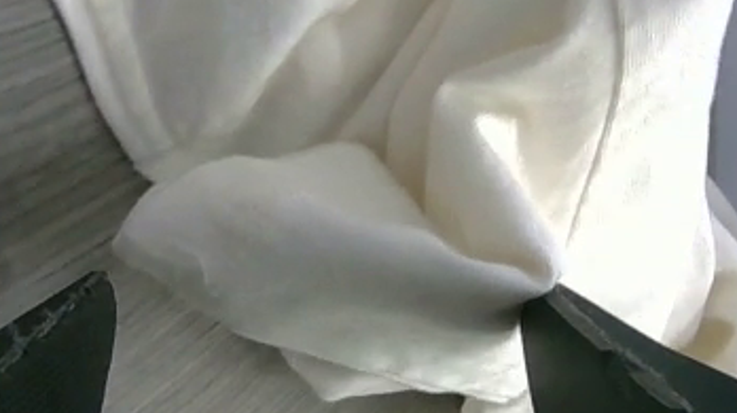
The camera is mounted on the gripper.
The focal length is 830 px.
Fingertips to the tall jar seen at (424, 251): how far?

no tall jar in view

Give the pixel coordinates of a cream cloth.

(342, 261)

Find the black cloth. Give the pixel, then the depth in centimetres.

no black cloth in this image

